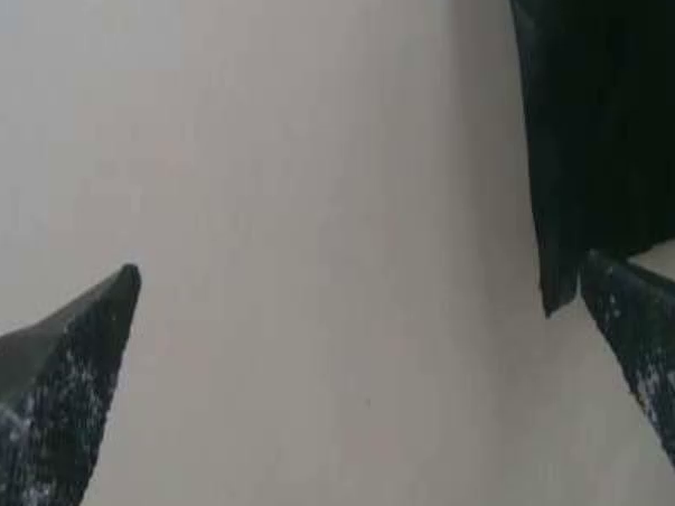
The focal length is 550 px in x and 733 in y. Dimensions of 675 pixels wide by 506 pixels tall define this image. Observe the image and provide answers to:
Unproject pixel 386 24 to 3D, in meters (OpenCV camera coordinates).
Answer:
(0.039, -0.136, 0.436)

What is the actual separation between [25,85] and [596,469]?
57.5cm

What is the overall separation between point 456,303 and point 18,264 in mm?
390

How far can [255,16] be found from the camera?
0.433m

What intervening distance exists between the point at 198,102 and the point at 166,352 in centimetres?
17.3

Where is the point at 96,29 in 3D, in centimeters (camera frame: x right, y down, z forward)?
(-19.6, -13.6, 43.4)

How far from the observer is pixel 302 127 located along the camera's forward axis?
45.3cm

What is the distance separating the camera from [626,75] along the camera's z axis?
406 mm

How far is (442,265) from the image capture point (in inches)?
19.11

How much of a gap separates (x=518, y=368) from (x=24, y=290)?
45.1cm

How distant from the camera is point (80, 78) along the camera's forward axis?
0.442m

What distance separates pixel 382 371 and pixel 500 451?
13.0 centimetres

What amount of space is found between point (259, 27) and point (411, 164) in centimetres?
15.0

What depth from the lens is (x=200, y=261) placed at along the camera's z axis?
477mm

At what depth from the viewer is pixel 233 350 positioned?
0.497m

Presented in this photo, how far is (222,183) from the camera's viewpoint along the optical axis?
0.462 meters

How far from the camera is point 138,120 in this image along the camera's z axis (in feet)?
1.475

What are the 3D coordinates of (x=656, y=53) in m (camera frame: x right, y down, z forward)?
(0.233, -0.110, 0.407)
